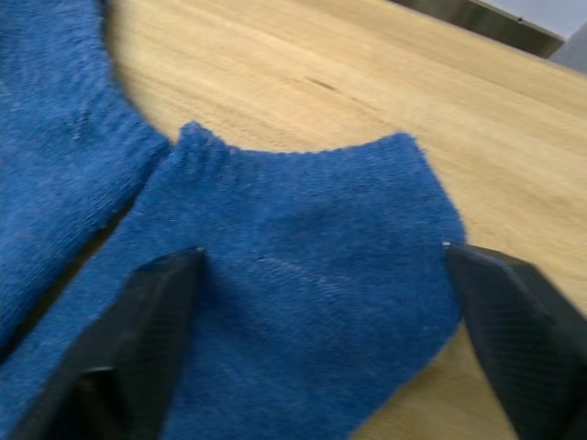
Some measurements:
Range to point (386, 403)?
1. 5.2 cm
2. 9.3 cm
2
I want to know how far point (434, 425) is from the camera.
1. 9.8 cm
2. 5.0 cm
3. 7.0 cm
1
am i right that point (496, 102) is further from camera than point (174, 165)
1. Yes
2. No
1
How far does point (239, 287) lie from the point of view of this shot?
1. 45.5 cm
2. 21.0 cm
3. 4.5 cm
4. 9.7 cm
4
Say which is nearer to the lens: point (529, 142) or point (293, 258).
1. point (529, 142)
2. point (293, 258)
2
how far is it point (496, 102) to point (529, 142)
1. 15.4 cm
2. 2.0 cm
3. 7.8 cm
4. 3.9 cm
2
